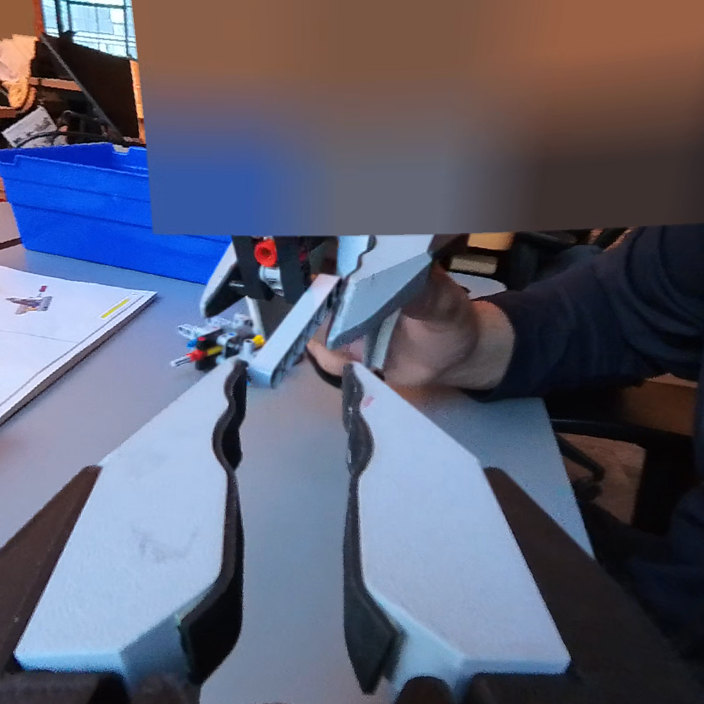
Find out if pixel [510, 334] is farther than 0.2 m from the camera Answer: yep
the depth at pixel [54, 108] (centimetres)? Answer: 339.3 cm
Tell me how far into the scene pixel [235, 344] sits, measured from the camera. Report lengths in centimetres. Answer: 37.3 cm
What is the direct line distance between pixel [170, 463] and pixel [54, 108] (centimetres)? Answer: 417.1 cm
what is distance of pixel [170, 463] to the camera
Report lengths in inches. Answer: 3.5 in
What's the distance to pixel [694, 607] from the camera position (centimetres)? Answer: 27.7 cm
